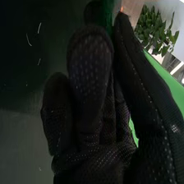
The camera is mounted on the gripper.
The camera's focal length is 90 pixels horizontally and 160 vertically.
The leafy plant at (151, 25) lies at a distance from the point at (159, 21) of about 0.5 feet.
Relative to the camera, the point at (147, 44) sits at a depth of 8.3 feet.
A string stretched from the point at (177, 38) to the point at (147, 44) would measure 2.2 feet.
